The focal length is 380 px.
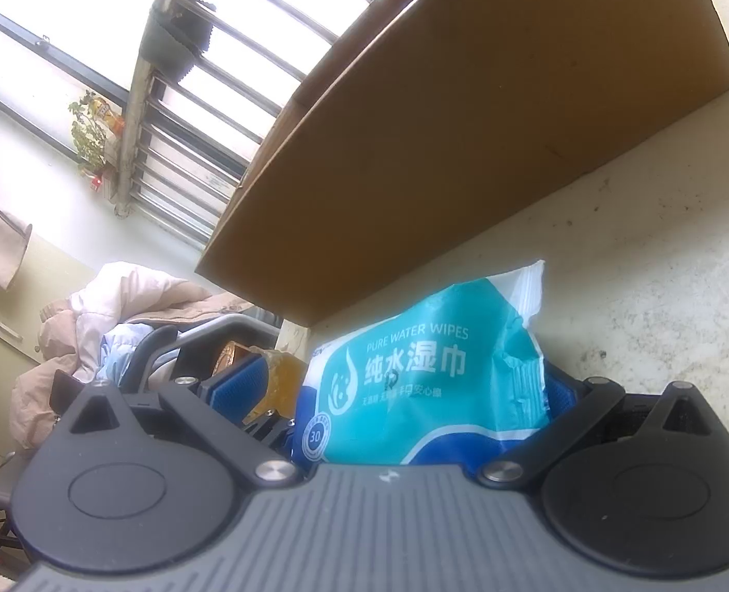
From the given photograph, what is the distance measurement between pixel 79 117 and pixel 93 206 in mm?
494

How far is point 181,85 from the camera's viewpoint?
2.776 feet

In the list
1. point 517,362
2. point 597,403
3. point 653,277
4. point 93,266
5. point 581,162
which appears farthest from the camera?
point 93,266

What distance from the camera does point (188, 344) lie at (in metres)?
0.619

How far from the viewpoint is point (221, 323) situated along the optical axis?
0.655 metres

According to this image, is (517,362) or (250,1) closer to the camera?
(517,362)

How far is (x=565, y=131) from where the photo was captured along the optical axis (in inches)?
6.35

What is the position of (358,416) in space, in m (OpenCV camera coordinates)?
(-0.002, 0.036, 0.112)

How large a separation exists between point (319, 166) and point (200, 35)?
0.801 metres

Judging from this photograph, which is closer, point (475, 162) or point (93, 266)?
point (475, 162)

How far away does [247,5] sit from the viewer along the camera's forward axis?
63.8 centimetres

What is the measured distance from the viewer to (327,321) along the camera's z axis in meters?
0.358

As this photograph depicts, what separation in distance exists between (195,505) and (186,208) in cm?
156.2

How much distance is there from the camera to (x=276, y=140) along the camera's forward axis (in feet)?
1.457

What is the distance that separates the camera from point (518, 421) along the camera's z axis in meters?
0.096

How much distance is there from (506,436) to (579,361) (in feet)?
0.249

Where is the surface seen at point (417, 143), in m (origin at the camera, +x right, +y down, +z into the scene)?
(0.026, -0.077, 0.185)
